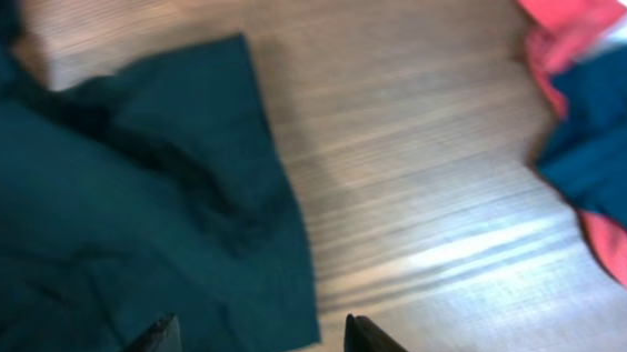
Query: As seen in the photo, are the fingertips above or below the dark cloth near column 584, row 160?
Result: below
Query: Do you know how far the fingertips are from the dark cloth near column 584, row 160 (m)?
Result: 0.295
